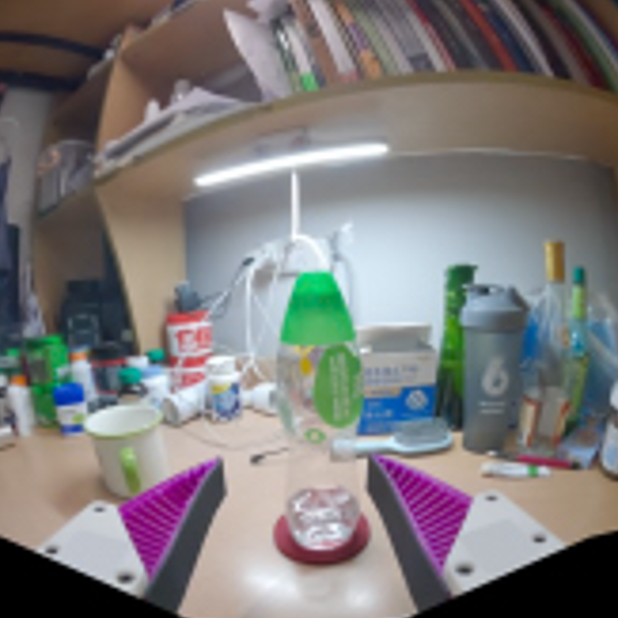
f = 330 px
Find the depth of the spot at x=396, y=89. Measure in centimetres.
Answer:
29.7 cm
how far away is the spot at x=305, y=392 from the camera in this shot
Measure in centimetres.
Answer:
20.4 cm
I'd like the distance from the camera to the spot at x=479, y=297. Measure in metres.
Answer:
0.378 m
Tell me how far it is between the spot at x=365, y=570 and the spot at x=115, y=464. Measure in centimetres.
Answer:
27.2 cm
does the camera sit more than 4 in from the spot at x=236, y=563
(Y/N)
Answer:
Y
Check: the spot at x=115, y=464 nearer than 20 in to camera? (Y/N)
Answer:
Y
